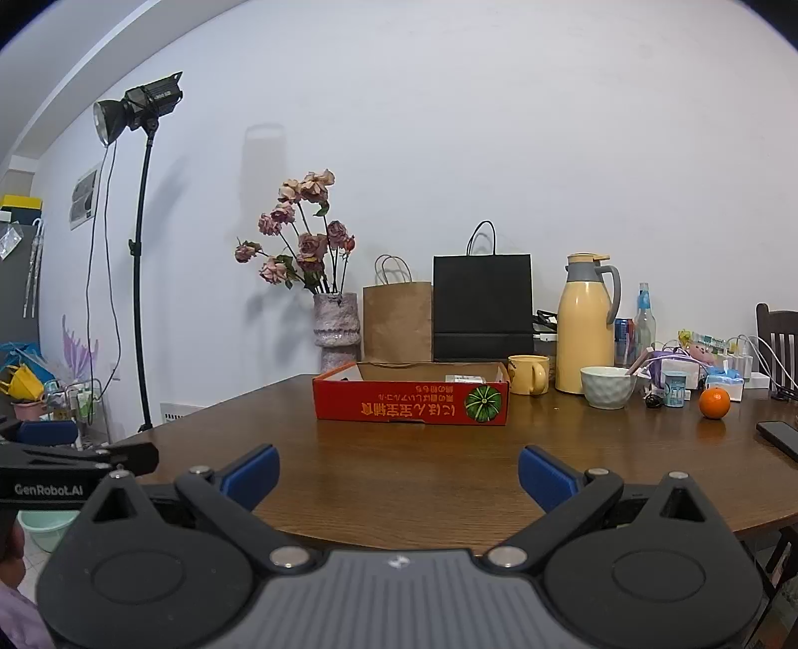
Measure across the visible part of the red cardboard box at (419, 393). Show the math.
Real size: about 32.0 cm
Endpoints: (313, 393), (507, 393)
Size in pixels = 507 - 313 = 194 px
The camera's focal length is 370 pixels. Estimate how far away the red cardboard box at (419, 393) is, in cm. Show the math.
Distance = focal length * real size / size in pixels = 370 * 32.0 / 194 = 61.0 cm
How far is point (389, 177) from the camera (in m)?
1.021
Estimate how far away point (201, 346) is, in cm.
127.4
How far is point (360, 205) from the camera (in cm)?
105.5
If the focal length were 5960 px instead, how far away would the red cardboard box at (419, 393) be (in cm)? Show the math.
Distance = focal length * real size / size in pixels = 5960 * 32.0 / 194 = 983.1 cm
